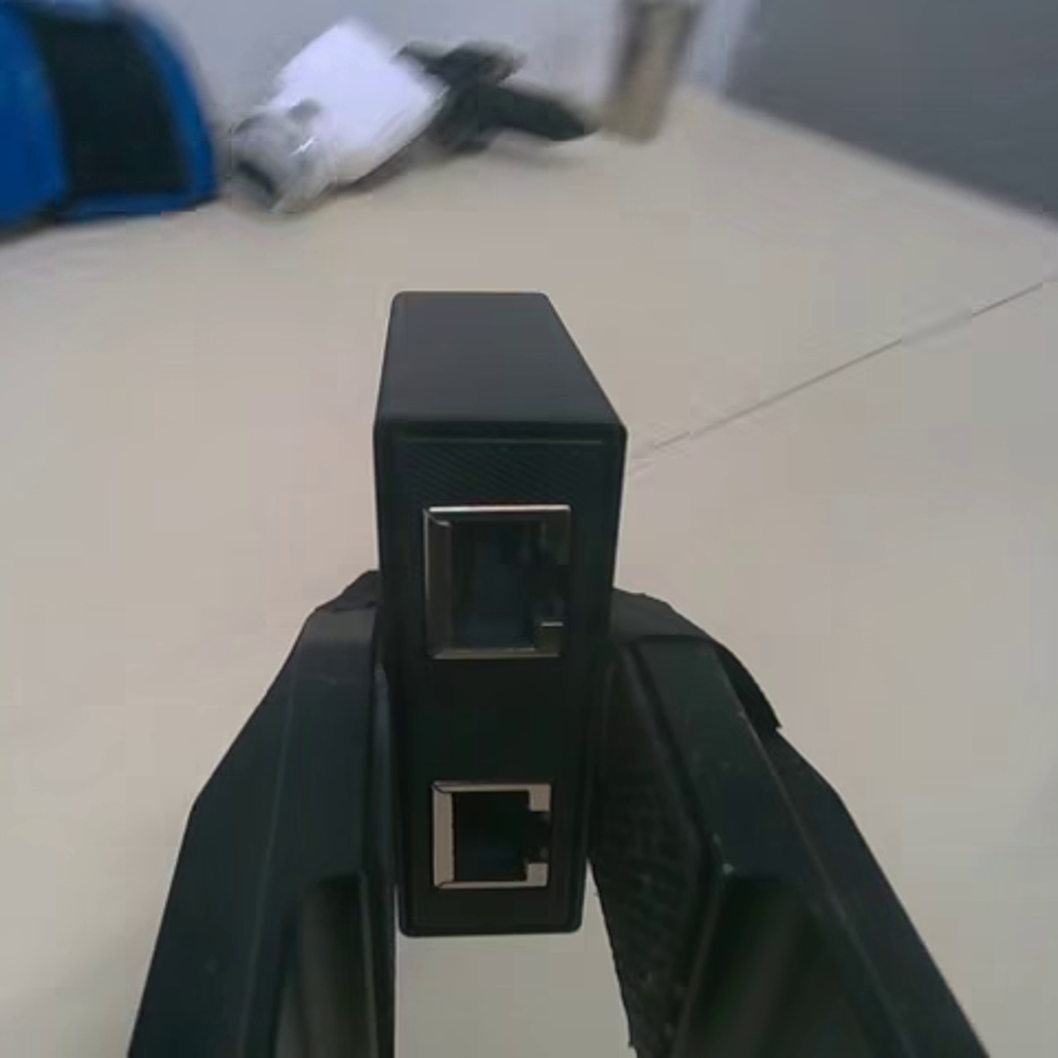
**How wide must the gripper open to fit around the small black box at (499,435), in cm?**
1.9 cm.

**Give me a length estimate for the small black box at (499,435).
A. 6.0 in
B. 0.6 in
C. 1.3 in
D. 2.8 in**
D

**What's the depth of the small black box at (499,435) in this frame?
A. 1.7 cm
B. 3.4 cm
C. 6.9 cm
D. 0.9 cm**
C

